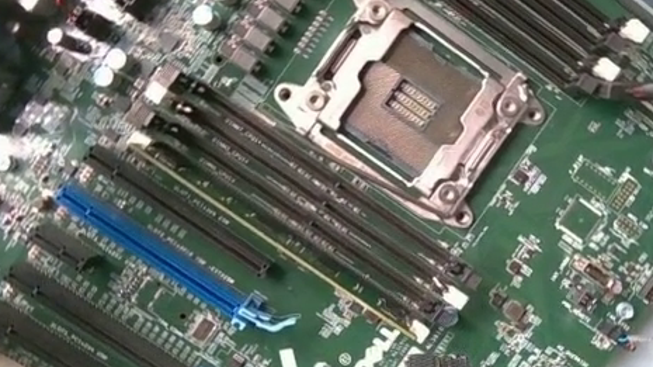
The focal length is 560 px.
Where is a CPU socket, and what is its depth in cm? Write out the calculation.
Position in the image: (406, 100)
Endpoints: (331, 48), (490, 159)
Span in pixels = √((490 - 331)² + (159 - 48)²) = 194 px
Physical span ≈ 8.3 cm
Distance from the camera = focal length × physical span / span in pixels = 560 × 8.3 / 194 = 24.0 cm
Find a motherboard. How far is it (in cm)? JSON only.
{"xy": [294, 166], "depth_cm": 24.2}
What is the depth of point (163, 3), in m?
0.236
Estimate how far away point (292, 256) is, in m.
0.244
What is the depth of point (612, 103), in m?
0.249
